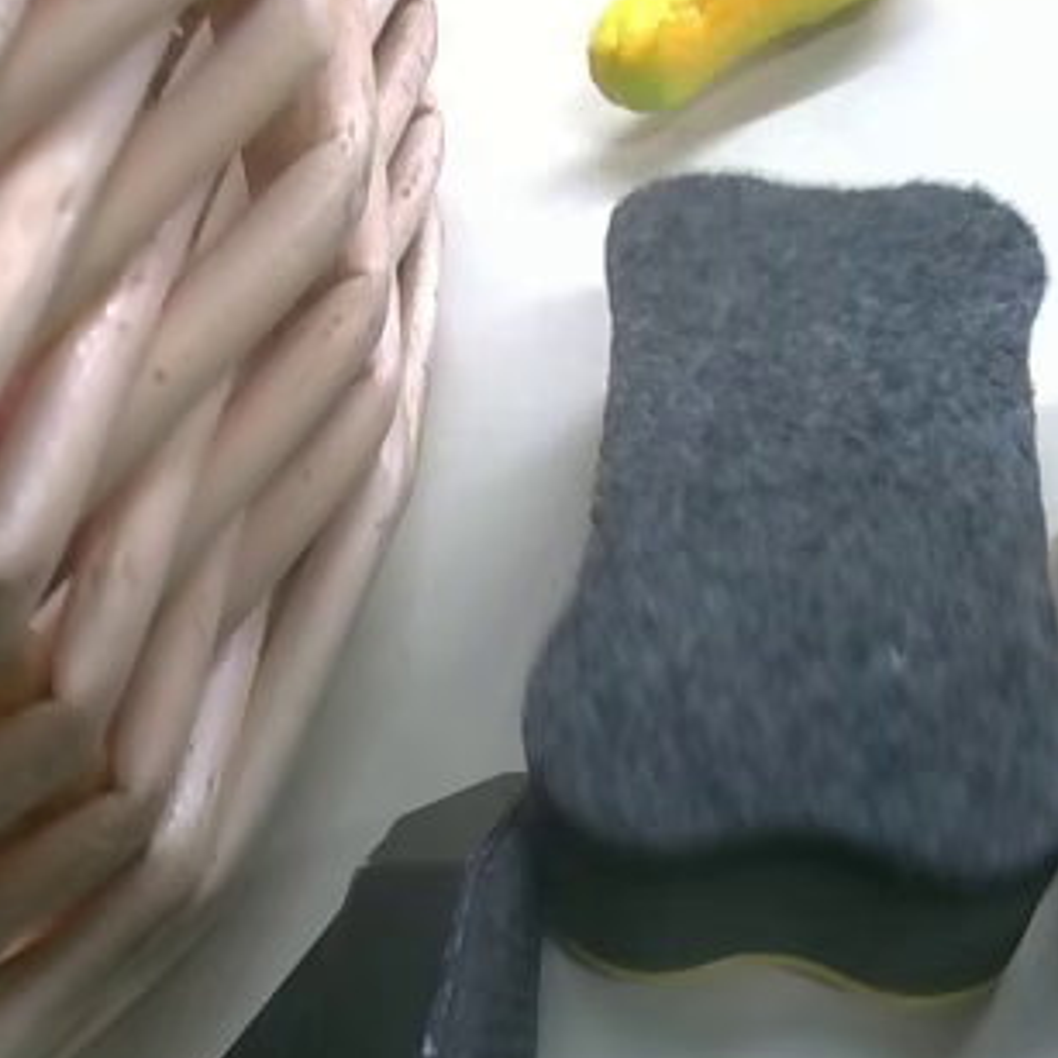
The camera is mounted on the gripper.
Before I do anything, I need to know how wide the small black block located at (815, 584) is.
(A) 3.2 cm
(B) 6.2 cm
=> A
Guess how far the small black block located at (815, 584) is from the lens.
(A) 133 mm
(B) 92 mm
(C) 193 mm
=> B
